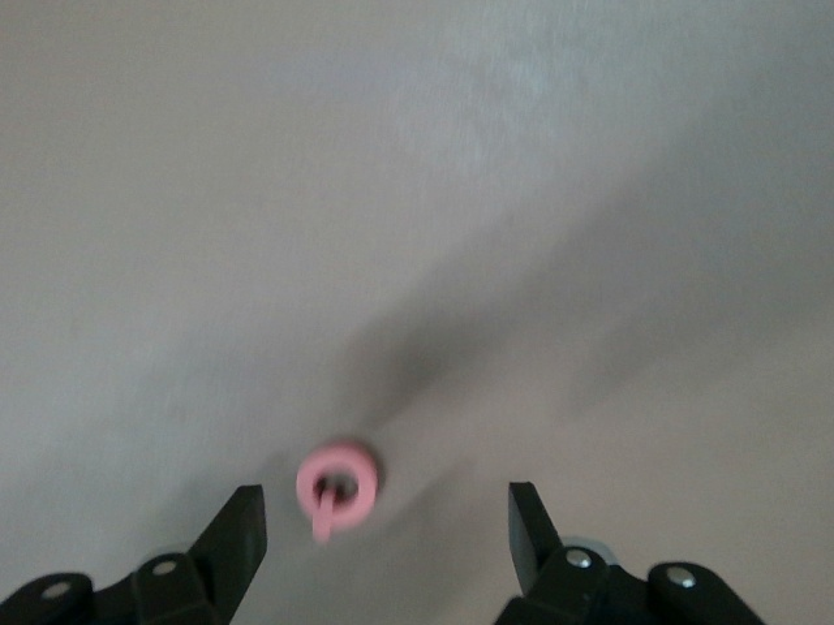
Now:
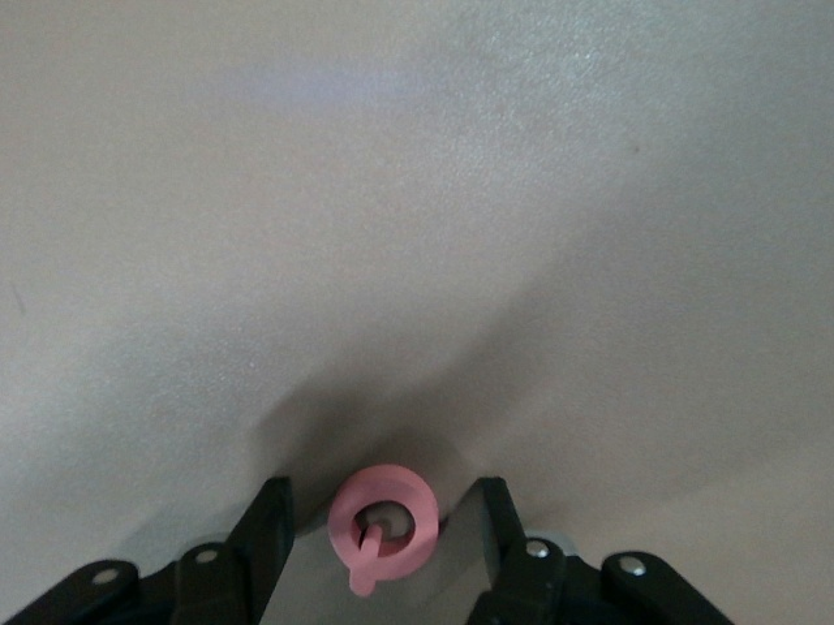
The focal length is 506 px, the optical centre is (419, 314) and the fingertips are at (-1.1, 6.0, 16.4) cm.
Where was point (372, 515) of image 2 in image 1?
[329, 481]
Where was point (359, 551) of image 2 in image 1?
[318, 509]
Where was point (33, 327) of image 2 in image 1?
[79, 350]
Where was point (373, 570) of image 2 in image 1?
[329, 524]
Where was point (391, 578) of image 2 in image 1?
[343, 529]
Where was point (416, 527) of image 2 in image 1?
[359, 490]
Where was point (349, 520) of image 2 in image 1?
[312, 484]
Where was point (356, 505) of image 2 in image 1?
[317, 473]
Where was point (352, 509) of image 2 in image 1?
[314, 476]
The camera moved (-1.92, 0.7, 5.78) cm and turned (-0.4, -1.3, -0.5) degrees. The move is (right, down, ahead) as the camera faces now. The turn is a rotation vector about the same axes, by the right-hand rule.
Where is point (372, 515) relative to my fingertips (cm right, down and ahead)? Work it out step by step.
Match in image 1: (329, 481)
Lens distortion: small
With the camera's turn undone = (329, 481) rotated by (0.4, 1.3, 0.5) degrees = (340, 476)
Disparity in y = 476 − 515 = -39 px
Pixels from centre = 476 − 314 = 162 px
Depth = (focal length × move down − pixels from centre × move ahead) ÷ disparity = (506 × 0.7 − 162 × 5.78) ÷ (-39) = (354.2 − 936.36) ÷ (-39) = -582.16 ÷ (-39) = 14.9 cm
Right of the camera = (x − centre x) × depth ÷ focal length = (372 − 419) × 14.9 ÷ 506 = -1.4 cm
Down from the camera = (y − centre y) × depth ÷ focal length = (515 − 314) × 14.9 ÷ 506 = 5.9 cm
Offset = (right, down, depth) − fingertips = (-1.4, 5.9, 14.9) − (-1.1, 6.0, 16.4) = (-0.3, -0.1, -1.5) cm
Would the fingertips close on that exact spot? yes
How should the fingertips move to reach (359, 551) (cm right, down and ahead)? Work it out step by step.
Match in image 1: (318, 509)
Lens distortion: small
With the camera's turn undone = (318, 509) rotated by (0.4, 1.3, 0.5) degrees = (328, 503)
Disparity in y = 503 − 551 = -48 px
Pixels from centre = 503 − 314 = 189 px
Depth = (focal length × move down − pixels from centre × move ahead) ÷ disparity = (506 × 0.7 − 189 × 5.78) ÷ (-48) = (354.2 − 1092.42) ÷ (-48) = -738.22 ÷ (-48) = 15.4 cm
Right of the camera = (x − centre x) × depth ÷ focal length = (359 − 419) × 15.4 ÷ 506 = -1.8 cm
Down from the camera = (y − centre y) × depth ÷ focal length = (551 − 314) × 15.4 ÷ 506 = 7.2 cm
Offset = (right, down, depth) − fingertips = (-1.8, 7.2, 15.4) − (-1.1, 6.0, 16.4) = (-0.7, 1.2, -1.0) cm
Would the fingertips close on that exact spot? maybe
